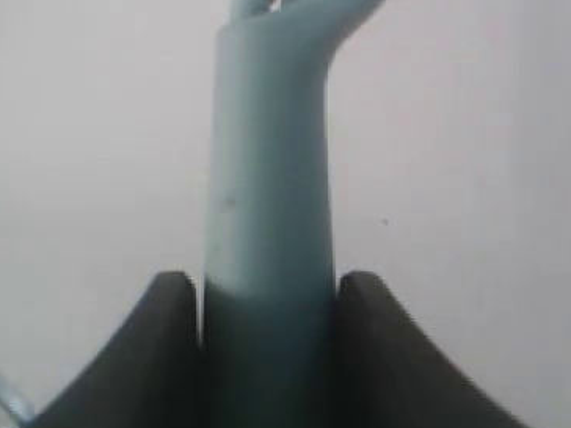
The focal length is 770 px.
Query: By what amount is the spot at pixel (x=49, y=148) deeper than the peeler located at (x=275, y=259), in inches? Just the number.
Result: 4.6
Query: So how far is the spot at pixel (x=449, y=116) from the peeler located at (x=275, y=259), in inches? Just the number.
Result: 5.0
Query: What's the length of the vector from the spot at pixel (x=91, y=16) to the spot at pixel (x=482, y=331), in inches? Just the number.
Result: 5.7
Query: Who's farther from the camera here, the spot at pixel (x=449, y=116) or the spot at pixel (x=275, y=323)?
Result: spot at pixel (x=449, y=116)
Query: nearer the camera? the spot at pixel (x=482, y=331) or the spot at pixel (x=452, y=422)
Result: spot at pixel (x=452, y=422)
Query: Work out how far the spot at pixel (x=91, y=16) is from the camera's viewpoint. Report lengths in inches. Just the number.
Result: 8.7
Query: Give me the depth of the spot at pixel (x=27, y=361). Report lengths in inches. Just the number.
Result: 9.1
